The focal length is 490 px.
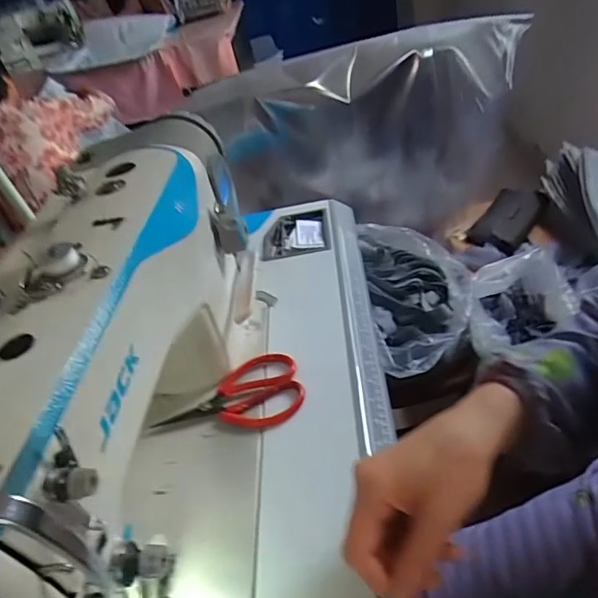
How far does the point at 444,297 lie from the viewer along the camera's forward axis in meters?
0.880

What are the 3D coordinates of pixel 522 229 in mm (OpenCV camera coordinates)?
(541, -167, 1198)

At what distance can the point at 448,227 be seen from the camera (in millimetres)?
1306

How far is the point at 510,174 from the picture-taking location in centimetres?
137.0

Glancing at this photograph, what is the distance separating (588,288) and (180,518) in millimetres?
805

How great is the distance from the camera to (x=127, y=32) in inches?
90.26

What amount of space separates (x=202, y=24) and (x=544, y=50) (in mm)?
1565

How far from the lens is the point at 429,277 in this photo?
0.888 metres

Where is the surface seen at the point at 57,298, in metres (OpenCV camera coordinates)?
(-0.154, 0.000, 0.316)

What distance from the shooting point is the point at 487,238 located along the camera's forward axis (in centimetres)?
119.8

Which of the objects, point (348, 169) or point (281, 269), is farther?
point (348, 169)

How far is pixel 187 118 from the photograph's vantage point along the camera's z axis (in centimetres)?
60.1

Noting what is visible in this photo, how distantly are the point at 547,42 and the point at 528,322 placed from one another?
76.5 centimetres

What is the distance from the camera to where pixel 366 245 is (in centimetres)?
92.9

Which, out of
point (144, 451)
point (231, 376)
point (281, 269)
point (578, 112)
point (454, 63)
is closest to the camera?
point (144, 451)

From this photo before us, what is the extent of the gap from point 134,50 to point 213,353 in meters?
2.455

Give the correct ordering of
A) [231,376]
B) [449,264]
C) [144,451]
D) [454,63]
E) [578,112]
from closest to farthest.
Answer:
[144,451], [231,376], [449,264], [454,63], [578,112]

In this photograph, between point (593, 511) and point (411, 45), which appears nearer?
point (593, 511)

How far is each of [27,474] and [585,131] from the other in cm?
156.5

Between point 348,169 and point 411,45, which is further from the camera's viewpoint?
point 348,169

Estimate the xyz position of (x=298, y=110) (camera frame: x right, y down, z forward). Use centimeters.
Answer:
(-0.1, -37.7, 98.7)

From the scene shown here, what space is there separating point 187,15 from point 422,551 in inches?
105.26

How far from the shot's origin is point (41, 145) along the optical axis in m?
1.700
